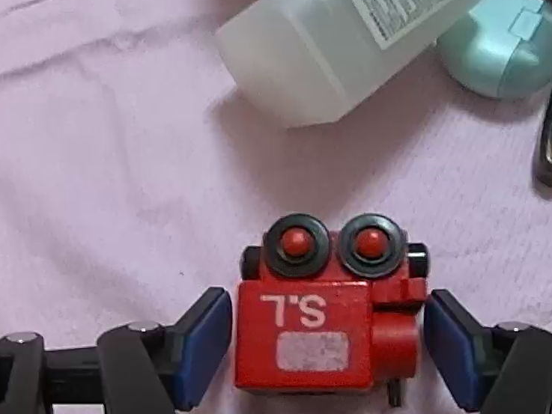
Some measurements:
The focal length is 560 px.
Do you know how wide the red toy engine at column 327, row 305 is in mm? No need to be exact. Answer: 47 millimetres
